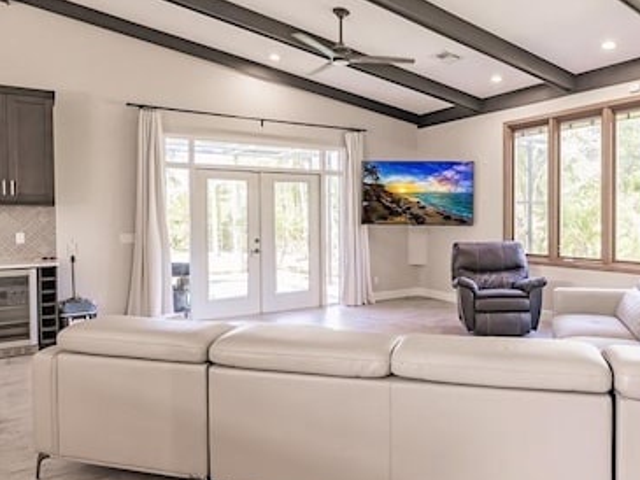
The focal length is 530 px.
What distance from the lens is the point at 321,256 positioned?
25.4 feet

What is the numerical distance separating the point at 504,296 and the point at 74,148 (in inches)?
195

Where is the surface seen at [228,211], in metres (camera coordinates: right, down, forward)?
(-1.15, -0.38, 7.09)

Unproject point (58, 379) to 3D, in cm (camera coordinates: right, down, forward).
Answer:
(-119, 64, 264)

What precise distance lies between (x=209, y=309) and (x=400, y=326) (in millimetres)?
2480

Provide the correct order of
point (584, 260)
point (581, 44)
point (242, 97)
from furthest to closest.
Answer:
point (242, 97), point (584, 260), point (581, 44)

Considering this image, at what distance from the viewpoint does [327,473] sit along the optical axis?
216cm

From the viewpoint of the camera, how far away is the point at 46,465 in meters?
3.02

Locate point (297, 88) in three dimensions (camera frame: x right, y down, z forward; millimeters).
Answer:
(-283, -2115, 7395)

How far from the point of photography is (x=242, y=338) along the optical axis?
236cm

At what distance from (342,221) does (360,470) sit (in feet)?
19.1

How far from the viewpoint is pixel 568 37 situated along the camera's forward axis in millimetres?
4953

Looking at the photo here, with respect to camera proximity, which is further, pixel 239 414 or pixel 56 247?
pixel 56 247

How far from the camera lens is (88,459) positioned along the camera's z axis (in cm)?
263

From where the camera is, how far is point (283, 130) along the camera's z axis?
7.37m

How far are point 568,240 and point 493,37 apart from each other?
2.67 meters

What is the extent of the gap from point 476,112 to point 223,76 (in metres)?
3.49

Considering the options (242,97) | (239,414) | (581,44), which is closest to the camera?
(239,414)

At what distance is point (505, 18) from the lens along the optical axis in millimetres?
4751

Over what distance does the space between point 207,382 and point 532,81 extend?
5.68 meters

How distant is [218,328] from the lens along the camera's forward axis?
2528 millimetres

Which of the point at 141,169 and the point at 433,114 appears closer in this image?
the point at 141,169

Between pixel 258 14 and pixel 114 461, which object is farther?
pixel 258 14
